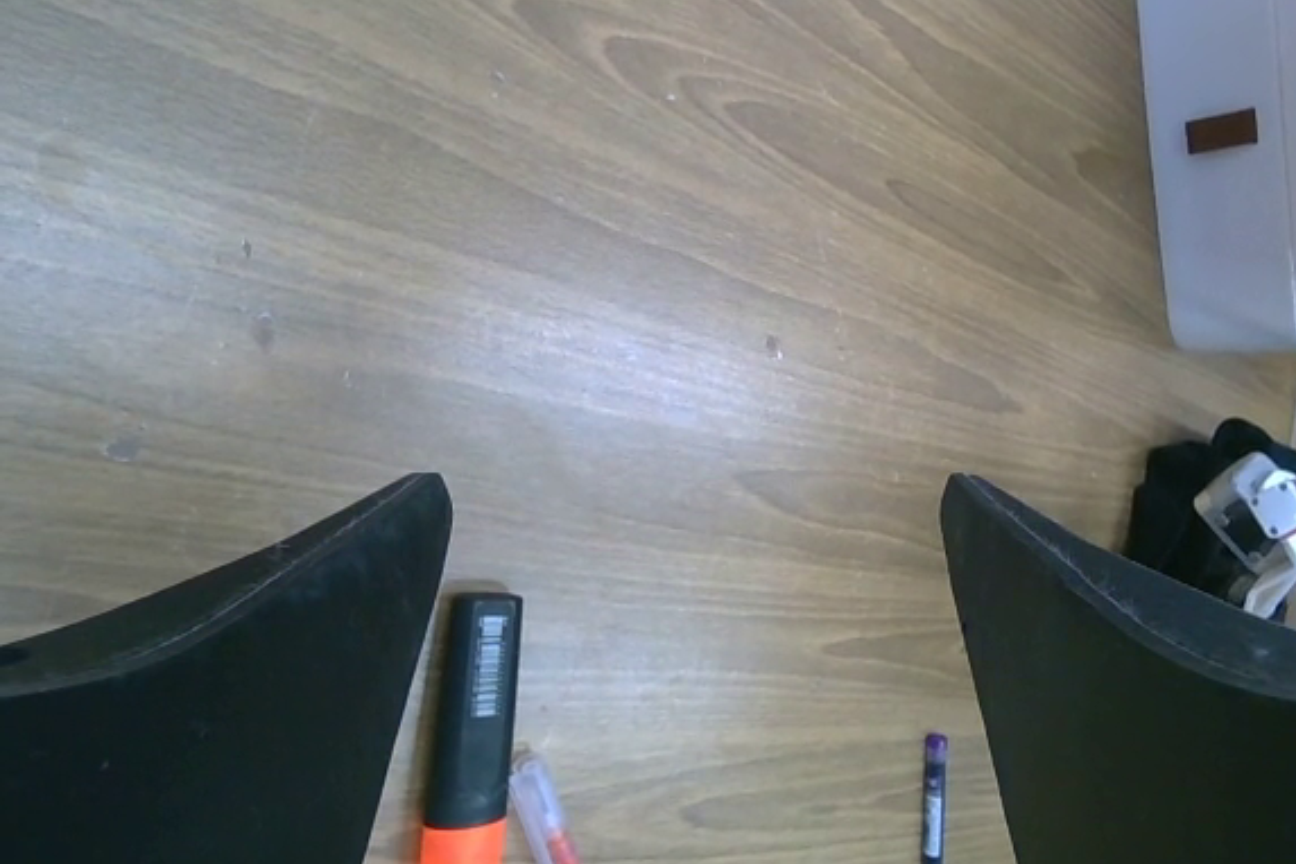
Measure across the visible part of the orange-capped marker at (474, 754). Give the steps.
Actual size ≈ 2.5 cm
Opposite edges: (433, 751), (510, 757)
Size in pixels = √((510 - 433)² + (757 - 751)²) = 77 px
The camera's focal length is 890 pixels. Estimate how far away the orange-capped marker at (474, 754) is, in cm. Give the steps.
Depth = focal length · actual size / size in pixels = 890 · 2.5 / 77 = 28.9 cm
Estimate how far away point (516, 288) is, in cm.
30.7
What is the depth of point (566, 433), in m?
0.320
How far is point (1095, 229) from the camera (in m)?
0.519
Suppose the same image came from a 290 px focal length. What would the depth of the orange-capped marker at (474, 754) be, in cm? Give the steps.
Depth = focal length · actual size / size in pixels = 290 · 2.5 / 77 = 9.4 cm
